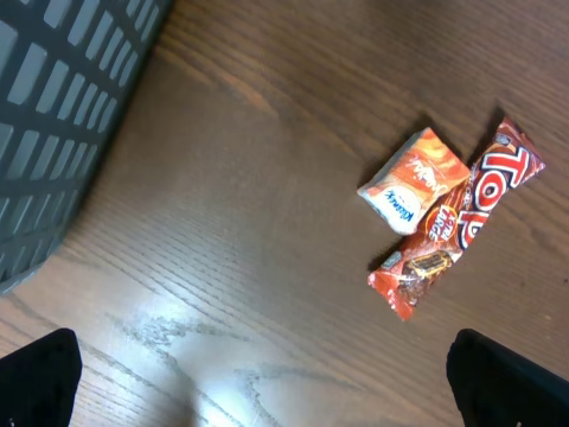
Prompt: How far is the point at x=473, y=39 from the point at x=543, y=310? Measure in inches. No need to be exact. Just the number.
Response: 10

Prompt: In terms of depth, which comes first from the camera: the point at x=503, y=75 or the point at x=472, y=364?
Response: point at x=472, y=364

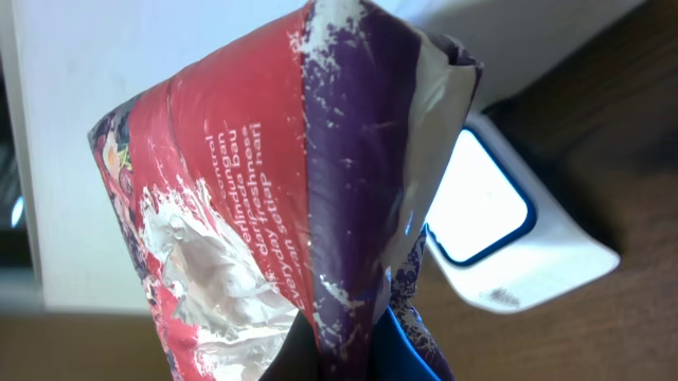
Prompt: How far is the point at x=559, y=165 from the point at x=366, y=298? Measure in inches. No need to be exact. Just the number.
Response: 10

Prompt: In terms of depth, which comes first from the camera: the point at x=477, y=347 or the point at x=334, y=163?
Response: point at x=334, y=163

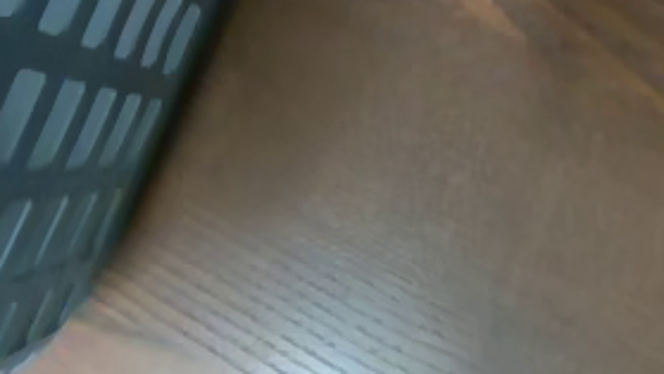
Prompt: How far is the point at x=529, y=177 from the point at x=215, y=153? Measure in inches. No need to be exact. Just the number.
Response: 5

